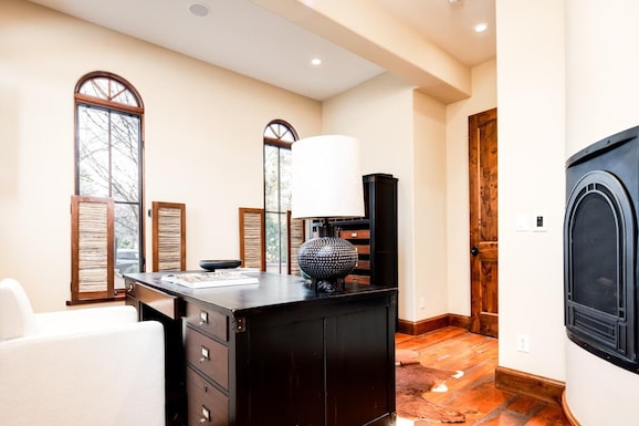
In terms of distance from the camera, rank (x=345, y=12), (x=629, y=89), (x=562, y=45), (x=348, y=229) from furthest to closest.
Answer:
(x=348, y=229) > (x=345, y=12) > (x=562, y=45) > (x=629, y=89)

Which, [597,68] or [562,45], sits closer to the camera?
[597,68]

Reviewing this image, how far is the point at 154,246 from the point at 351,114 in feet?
9.20

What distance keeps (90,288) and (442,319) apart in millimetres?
3512

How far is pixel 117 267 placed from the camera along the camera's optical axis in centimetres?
327

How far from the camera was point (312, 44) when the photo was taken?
354 centimetres

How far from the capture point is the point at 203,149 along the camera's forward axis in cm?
382

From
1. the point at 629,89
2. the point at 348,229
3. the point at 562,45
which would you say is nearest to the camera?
the point at 629,89

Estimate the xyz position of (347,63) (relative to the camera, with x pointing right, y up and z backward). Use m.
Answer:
(0.30, 1.63, -3.96)

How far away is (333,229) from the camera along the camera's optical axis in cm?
418

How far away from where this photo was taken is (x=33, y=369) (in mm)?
1463

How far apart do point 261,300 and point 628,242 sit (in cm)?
140

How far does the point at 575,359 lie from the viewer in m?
1.86

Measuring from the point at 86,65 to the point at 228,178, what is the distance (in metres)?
1.62

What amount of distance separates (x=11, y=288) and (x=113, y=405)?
2.16 feet

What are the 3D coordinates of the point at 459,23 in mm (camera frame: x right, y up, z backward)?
(1231, 1669, -3224)

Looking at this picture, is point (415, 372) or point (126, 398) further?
point (415, 372)

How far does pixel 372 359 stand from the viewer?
176 cm

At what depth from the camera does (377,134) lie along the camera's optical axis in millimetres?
4278

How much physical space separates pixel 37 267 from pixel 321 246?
8.04 ft

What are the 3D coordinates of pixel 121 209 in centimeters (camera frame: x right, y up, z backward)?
(-182, 3, -330)

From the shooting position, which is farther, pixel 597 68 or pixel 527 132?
pixel 527 132

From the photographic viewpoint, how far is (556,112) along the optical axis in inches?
87.7
